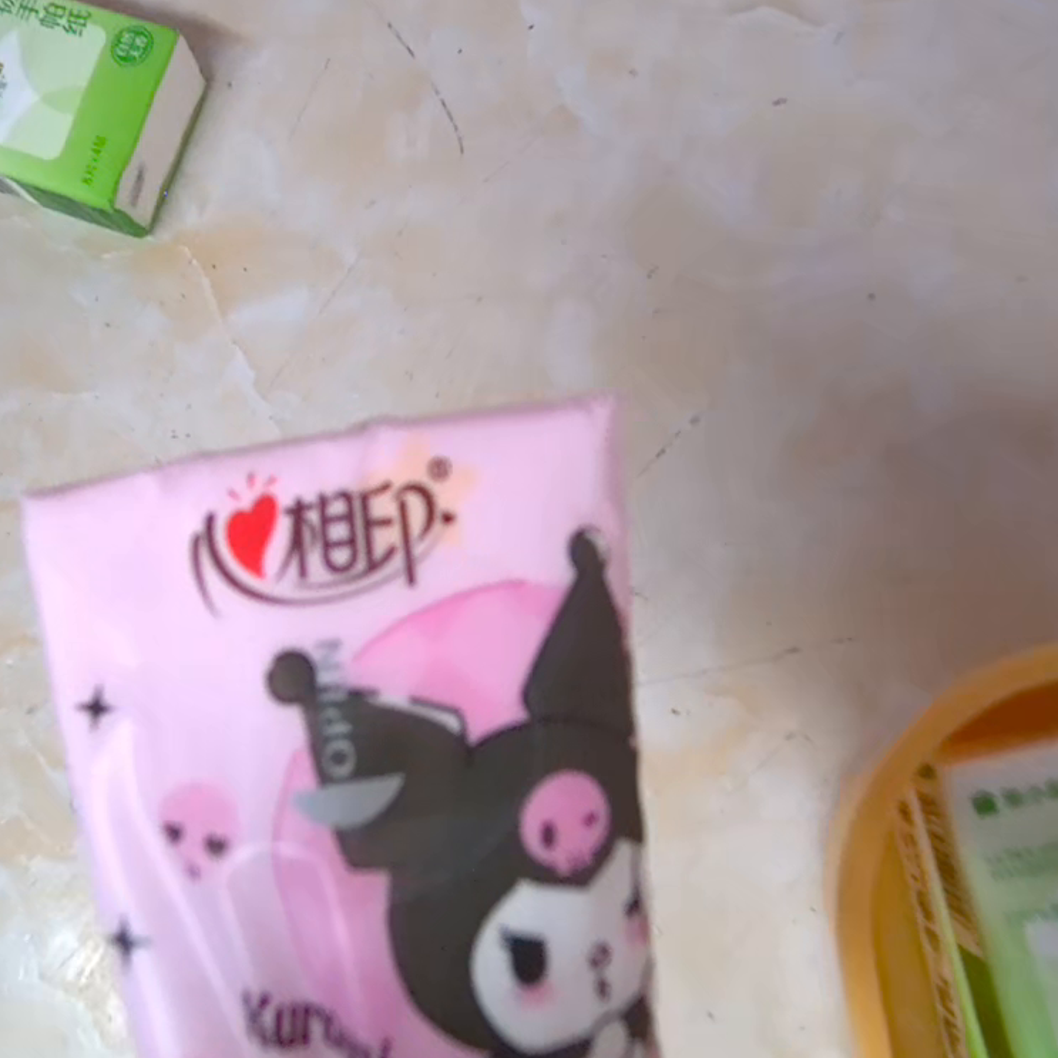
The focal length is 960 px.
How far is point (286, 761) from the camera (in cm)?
7.1
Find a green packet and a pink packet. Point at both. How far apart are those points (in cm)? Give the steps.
Green packet: pixel (60, 88), depth ≈ 27.4 cm
Pink packet: pixel (336, 617), depth ≈ 7.1 cm
Gap across the image ≈ 16.9 cm
Depth gap = 27.4 - 7.1 = 20.3 cm
Total distance = √(gap across the image² + depth gap²) = √(16.9² + 20.3²) = 26.4 cm
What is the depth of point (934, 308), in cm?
25.5
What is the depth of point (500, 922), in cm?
6.9
